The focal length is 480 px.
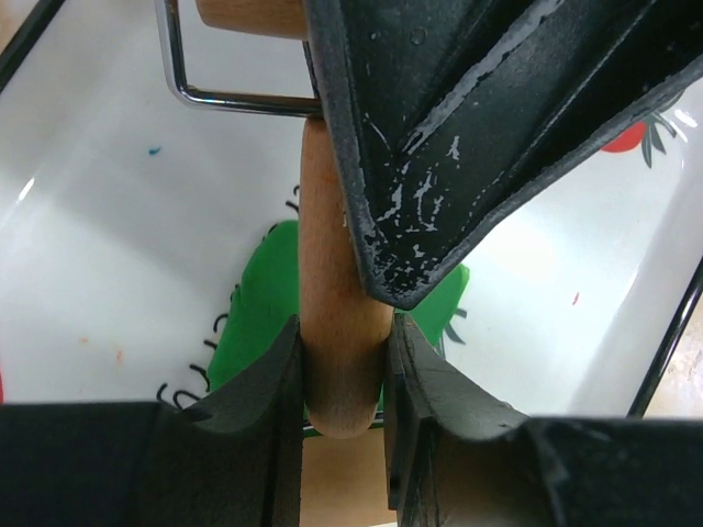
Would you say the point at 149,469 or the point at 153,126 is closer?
the point at 149,469

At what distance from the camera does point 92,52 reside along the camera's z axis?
0.167 m

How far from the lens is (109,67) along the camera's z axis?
16.8 cm

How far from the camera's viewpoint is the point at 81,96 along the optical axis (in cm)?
16.5

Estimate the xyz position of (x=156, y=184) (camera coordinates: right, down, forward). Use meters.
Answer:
(-0.070, -0.028, 0.170)

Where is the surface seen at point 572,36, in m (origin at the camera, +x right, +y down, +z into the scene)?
(0.033, -0.033, 0.069)

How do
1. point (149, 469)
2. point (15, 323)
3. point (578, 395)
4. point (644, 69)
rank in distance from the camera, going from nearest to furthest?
1. point (149, 469)
2. point (644, 69)
3. point (15, 323)
4. point (578, 395)

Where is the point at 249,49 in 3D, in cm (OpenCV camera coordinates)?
(-3.8, -8.0, 17.7)

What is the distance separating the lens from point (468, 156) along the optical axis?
0.257ft

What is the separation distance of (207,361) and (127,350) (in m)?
0.027

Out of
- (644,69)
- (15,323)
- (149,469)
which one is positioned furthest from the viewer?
(15,323)

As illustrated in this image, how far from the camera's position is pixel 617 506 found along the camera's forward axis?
1.20 inches

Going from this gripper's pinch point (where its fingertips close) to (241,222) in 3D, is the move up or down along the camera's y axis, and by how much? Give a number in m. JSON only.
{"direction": "up", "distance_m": 0.035}

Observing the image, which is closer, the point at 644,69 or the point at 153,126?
the point at 644,69

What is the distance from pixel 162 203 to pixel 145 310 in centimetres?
3.8

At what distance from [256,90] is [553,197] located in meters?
0.129

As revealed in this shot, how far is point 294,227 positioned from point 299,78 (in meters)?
0.057

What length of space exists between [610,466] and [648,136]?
0.226 meters

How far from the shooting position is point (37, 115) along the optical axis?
163 millimetres

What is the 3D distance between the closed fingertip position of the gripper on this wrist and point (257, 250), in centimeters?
5.0

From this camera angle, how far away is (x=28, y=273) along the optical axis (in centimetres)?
16.1

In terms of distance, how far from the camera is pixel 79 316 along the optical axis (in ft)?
0.538

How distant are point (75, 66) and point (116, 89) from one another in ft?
0.052

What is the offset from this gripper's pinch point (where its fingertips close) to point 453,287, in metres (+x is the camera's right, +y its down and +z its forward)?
(0.040, -0.010, 0.042)

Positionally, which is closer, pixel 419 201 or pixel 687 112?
pixel 419 201

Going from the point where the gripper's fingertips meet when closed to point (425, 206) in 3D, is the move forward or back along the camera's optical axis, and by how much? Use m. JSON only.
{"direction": "back", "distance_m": 0.066}

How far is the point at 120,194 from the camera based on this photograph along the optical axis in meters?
0.167
